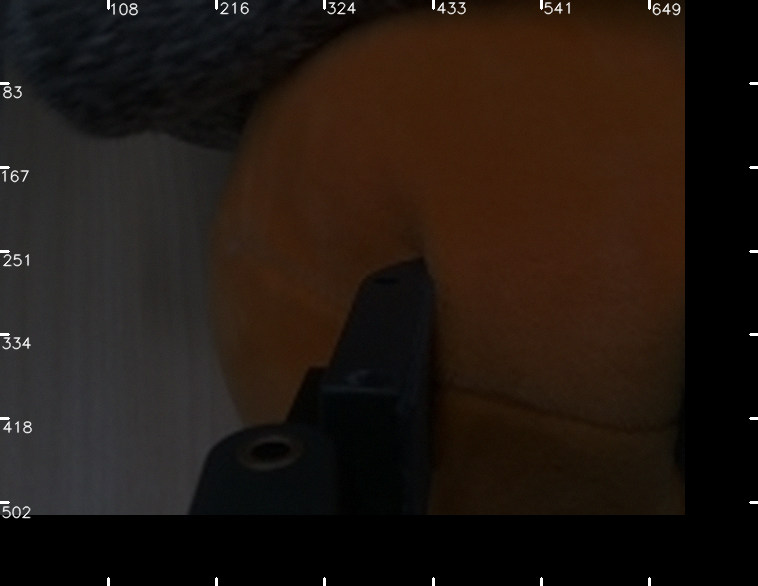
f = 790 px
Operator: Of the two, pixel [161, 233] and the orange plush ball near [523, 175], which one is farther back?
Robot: pixel [161, 233]
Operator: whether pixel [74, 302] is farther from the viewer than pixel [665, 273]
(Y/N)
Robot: Y
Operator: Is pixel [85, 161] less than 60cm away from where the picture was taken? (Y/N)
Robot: Y
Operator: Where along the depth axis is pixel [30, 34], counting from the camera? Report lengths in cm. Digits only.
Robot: 13.7
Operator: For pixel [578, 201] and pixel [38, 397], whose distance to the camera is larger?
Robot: pixel [38, 397]
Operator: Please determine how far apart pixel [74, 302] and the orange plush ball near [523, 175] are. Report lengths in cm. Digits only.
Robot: 18.1
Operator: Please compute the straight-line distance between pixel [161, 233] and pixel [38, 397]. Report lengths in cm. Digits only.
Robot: 6.2
